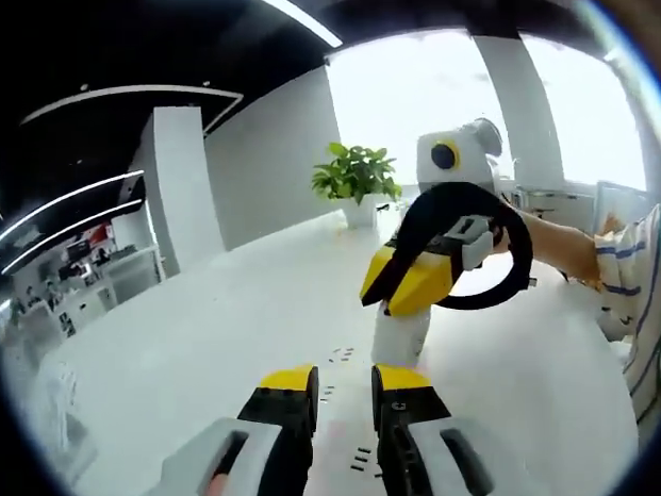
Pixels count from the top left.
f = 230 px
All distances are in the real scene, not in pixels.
distance from the point at (154, 248) to the point at (302, 97) is roughly 220.3 cm
Seen from the camera, the point at (485, 165) lies at a depth of 13.4 cm.
The camera is separated from the point at (302, 97) by 220.6 cm.
The point at (285, 344) lies at roughly 25.3 cm from the camera.
The z-distance from the camera to the point at (480, 417) is 10.1 cm.
